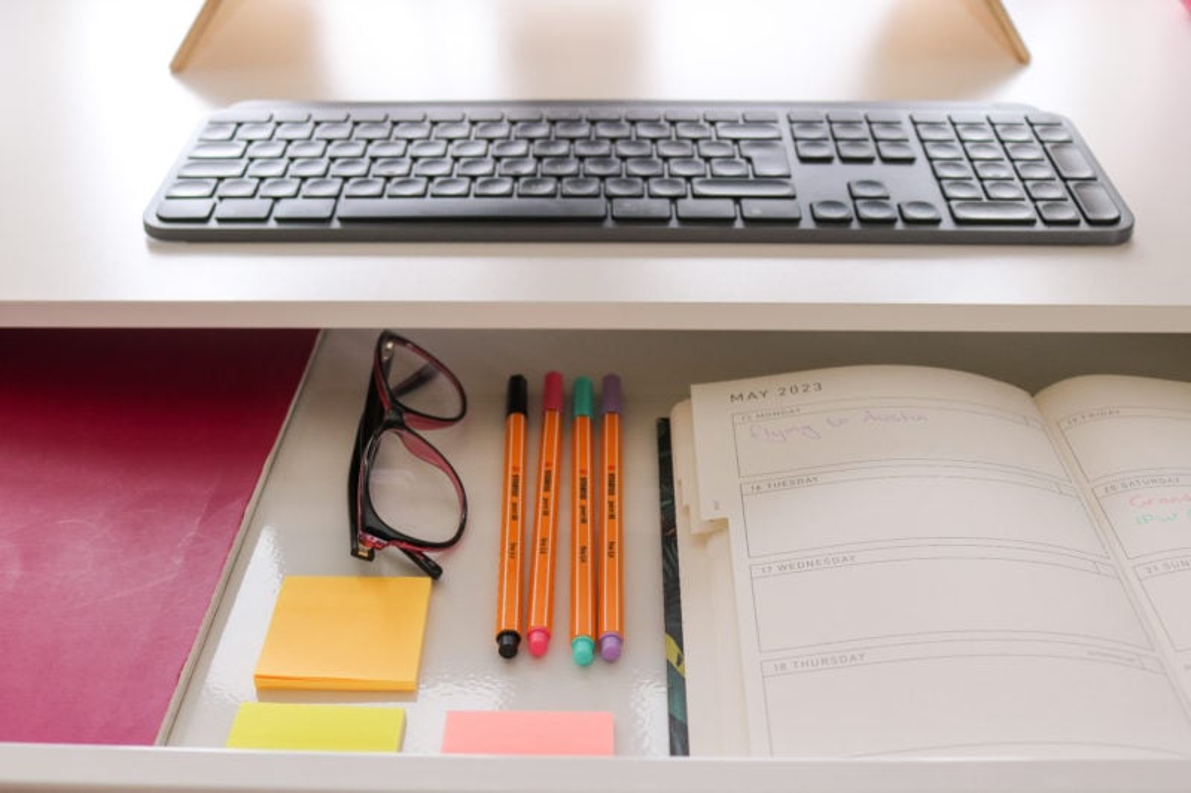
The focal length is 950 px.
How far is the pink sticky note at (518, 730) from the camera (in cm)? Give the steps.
Edges: (443, 733), (615, 733)
Real span parallel to the image plane ≈ 8.6 cm
Apparent span = 615 − 443 = 172 px
Distance from the camera = focal length × real span ÷ apparent span = 950 × 8.6 ÷ 172 = 47.5 cm
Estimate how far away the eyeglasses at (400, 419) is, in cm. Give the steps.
Edges: (406, 337), (406, 558)
Real span parallel to the image plane ≈ 14.4 cm
Apparent span = 558 − 337 = 221 px
Distance from the camera = focal length × real span ÷ apparent span = 950 × 14.4 ÷ 221 = 61.9 cm
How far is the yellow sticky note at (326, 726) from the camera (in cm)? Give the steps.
Edges: (230, 725), (404, 730)
Real span parallel to the image plane ≈ 8.8 cm
Apparent span = √((404 − 230)² + (730 − 725)²) = 174 px
Distance from the camera = focal length × real span ÷ apparent span = 950 × 8.8 ÷ 174 = 48.0 cm
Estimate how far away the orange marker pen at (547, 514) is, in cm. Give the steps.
Edges: (554, 371), (536, 657)
Real span parallel to the image plane ≈ 17.3 cm
Apparent span = √((554 − 536)² + (657 − 371)²) = 287 px
Distance from the camera = focal length × real span ÷ apparent span = 950 × 17.3 ÷ 287 = 57.3 cm
